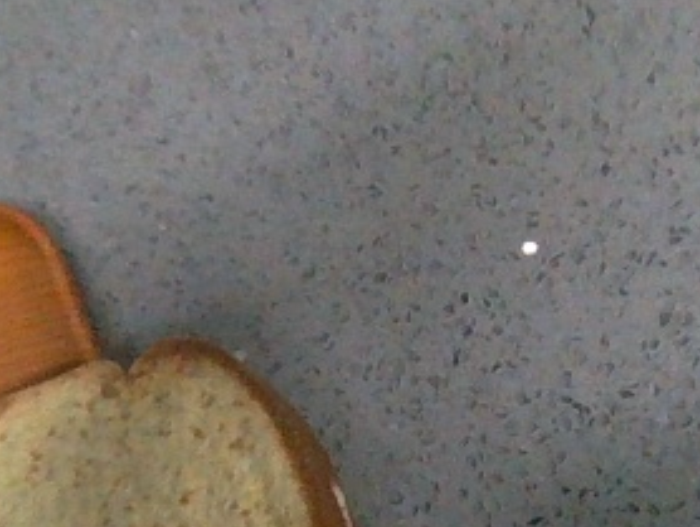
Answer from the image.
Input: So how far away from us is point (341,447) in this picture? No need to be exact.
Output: 22 cm
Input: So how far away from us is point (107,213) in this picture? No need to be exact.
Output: 27 cm
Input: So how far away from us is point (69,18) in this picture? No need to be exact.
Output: 30 cm
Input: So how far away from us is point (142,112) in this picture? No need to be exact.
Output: 28 cm
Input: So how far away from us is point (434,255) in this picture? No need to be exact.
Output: 23 cm
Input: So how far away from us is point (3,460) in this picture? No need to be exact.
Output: 21 cm
